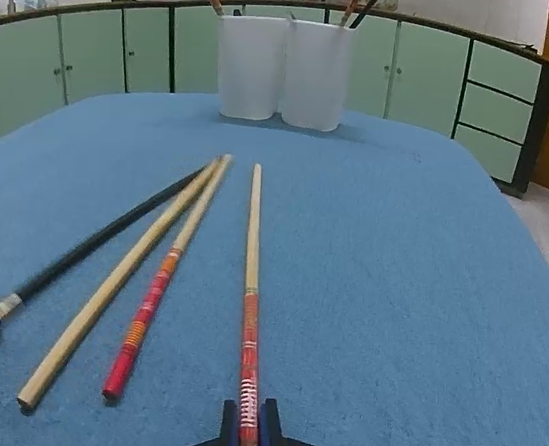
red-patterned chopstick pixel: x=251, y=291
